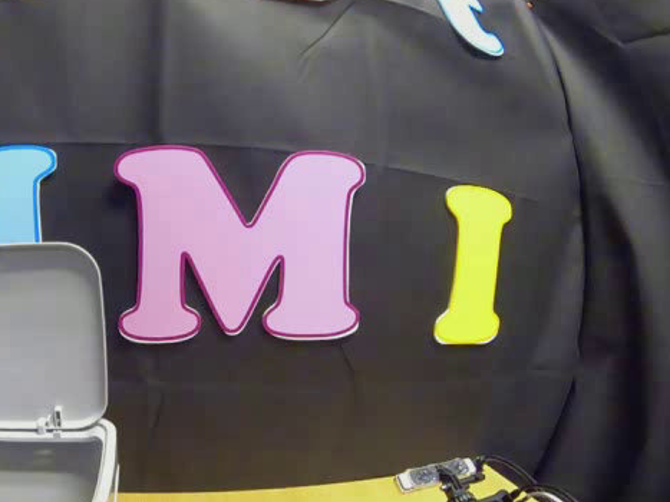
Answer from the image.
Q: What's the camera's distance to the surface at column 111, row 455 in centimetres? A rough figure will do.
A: 29 centimeters
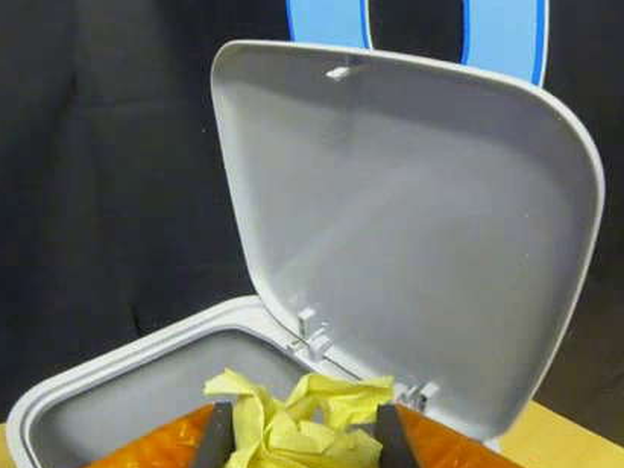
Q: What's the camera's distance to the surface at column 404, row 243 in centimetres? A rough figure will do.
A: 20 centimeters
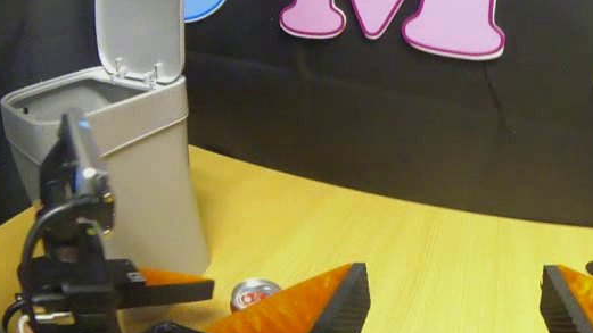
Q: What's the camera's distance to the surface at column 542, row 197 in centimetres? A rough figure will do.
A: 51 centimeters
